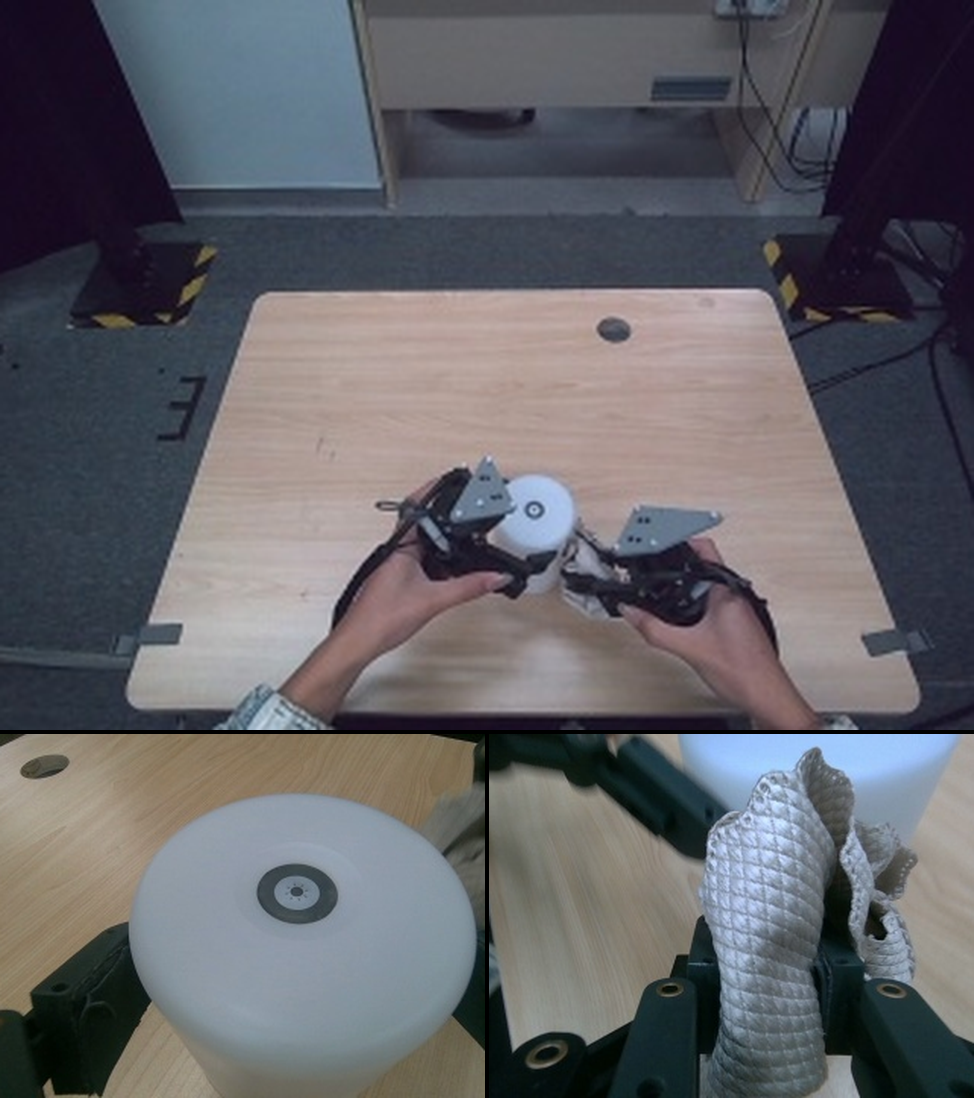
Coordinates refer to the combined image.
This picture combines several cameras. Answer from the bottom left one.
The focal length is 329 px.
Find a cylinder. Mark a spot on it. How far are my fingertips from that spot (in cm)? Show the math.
Where the fingertips would meet: pixel (285, 935), depth ≈ 11.2 cm
Cylinder: pixel (299, 954), depth ≈ 6.0 cm
Ahead = object depth - fingertip depth = 6.0 - 11.2 = -5.2 cm
Right of the fingertips ≈ -0.3 cm
Down from the fingertips ≈ 0.1 cm
Total distance = sqrt(ahead^2 + right^2 + down^2) = sqrt((-5.2)^2 + (-0.3)^2 + 0.1^2) = 5.2 cm
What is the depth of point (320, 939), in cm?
6.2
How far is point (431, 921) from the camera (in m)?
0.064
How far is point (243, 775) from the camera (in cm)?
32.7
